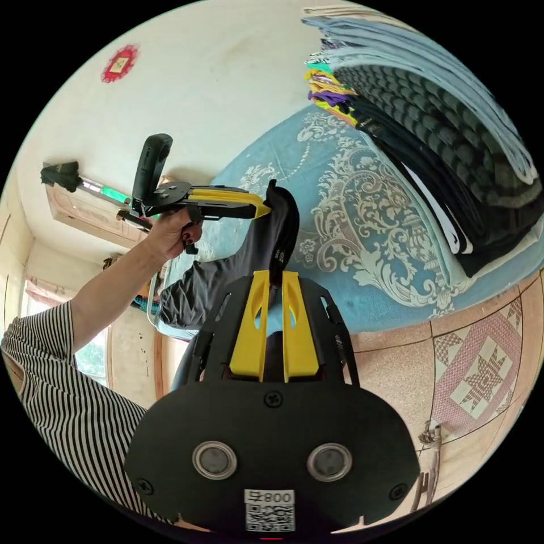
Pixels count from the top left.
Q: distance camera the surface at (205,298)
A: 682 millimeters.
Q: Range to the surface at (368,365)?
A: It's about 747 millimeters away.
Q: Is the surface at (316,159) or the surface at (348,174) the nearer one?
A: The closer one is the surface at (348,174).
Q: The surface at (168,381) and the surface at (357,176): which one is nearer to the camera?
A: It's the surface at (357,176).
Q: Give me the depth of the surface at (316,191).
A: I'd estimate 468 millimeters.
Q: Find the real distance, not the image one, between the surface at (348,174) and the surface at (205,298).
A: approx 732 millimeters
